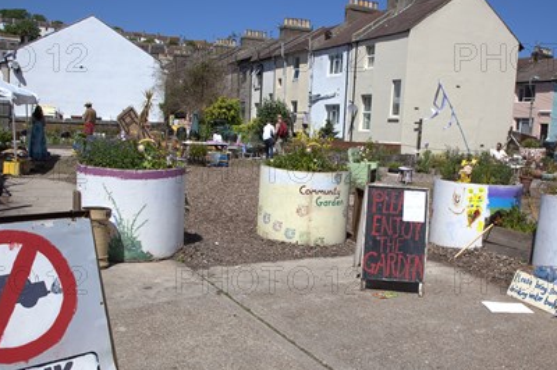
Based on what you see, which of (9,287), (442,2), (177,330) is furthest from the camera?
(442,2)

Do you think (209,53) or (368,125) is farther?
(209,53)

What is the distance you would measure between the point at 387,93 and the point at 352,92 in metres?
3.04

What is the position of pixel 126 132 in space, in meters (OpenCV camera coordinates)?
(-3.97, -1.36, 15.50)

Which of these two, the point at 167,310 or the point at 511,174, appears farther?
the point at 511,174

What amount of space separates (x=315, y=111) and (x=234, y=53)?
58.6ft

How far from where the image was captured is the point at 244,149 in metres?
23.0

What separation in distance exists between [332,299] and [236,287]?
40.8 inches

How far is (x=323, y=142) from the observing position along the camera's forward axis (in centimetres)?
883

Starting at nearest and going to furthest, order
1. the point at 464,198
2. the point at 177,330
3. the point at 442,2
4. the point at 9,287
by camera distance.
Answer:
the point at 9,287 < the point at 177,330 < the point at 464,198 < the point at 442,2

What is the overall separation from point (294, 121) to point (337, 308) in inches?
1197

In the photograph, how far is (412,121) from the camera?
27545 mm

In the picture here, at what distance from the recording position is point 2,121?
28.3m

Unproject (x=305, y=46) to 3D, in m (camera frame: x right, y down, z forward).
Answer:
(1.70, -8.53, 36.10)

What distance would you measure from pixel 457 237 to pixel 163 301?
14.8 ft

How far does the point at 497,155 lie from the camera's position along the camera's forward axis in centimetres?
1834

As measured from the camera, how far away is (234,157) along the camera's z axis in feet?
72.5

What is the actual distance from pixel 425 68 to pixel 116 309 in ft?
81.0

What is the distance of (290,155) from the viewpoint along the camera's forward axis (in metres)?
8.52

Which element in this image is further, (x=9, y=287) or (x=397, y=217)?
(x=397, y=217)

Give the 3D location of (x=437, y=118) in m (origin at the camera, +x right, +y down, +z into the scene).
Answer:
(7.76, -3.22, 27.96)

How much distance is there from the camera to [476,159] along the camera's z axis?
905 cm

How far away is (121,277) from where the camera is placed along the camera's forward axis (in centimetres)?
625
